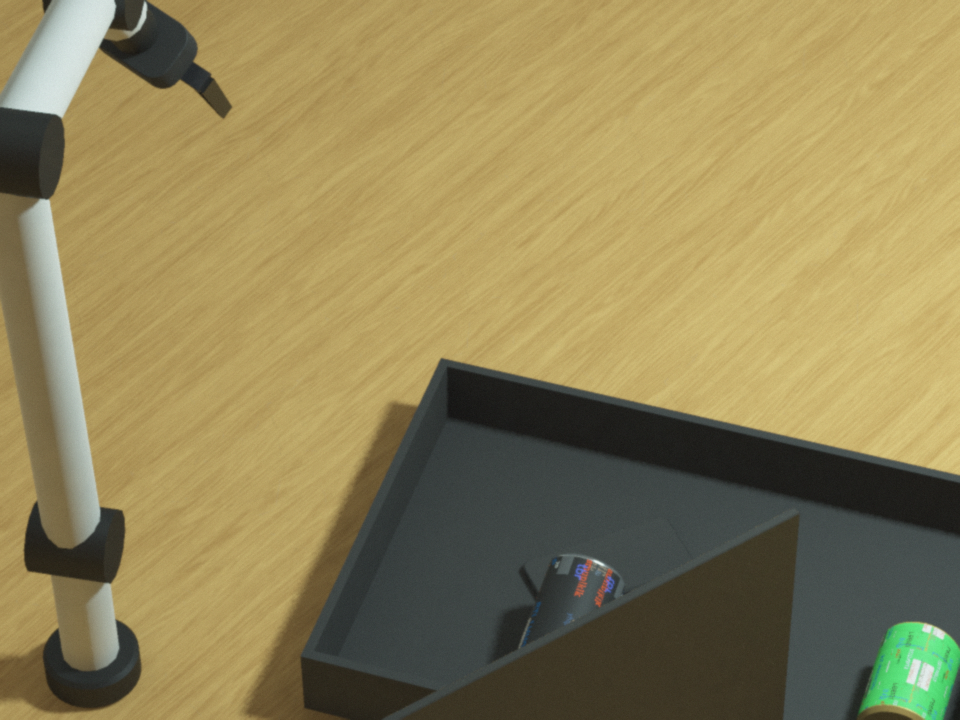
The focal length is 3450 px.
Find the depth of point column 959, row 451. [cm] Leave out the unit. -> 341
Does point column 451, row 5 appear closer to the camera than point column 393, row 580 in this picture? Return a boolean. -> False
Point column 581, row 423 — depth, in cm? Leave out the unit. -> 339
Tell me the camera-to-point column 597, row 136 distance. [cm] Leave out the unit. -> 374
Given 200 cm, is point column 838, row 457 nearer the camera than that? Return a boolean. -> False
